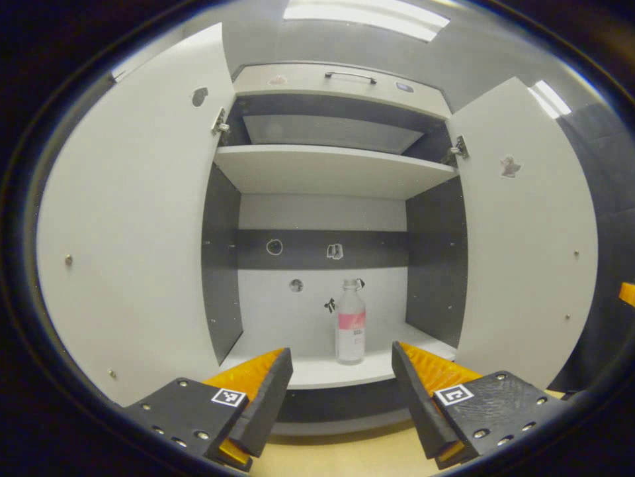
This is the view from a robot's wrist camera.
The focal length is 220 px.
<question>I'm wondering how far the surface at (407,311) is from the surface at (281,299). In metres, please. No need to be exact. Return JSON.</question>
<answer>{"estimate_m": 0.39}</answer>
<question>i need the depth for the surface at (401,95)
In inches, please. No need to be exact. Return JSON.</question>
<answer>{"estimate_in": 15}</answer>
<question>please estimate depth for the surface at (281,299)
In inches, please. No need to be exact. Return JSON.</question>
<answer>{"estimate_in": 22}</answer>
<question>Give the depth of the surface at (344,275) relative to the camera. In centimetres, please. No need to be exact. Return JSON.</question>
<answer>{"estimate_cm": 58}</answer>
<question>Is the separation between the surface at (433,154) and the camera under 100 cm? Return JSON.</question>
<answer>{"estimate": true}</answer>
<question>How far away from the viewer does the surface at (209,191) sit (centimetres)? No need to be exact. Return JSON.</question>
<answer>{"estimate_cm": 33}</answer>
